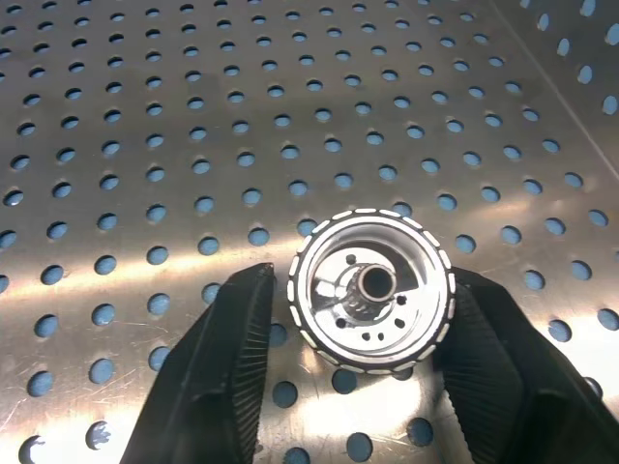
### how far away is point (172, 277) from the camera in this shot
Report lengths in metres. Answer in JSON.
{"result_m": 0.114}

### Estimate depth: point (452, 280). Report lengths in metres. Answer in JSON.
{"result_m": 0.089}

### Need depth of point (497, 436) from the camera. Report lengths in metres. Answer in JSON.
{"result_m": 0.067}

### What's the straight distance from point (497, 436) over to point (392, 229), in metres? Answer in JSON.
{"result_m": 0.047}

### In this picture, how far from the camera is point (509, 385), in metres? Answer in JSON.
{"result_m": 0.064}

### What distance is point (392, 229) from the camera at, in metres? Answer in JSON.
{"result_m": 0.093}

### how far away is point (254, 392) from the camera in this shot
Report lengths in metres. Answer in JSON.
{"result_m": 0.079}

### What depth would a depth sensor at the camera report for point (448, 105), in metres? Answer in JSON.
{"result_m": 0.149}

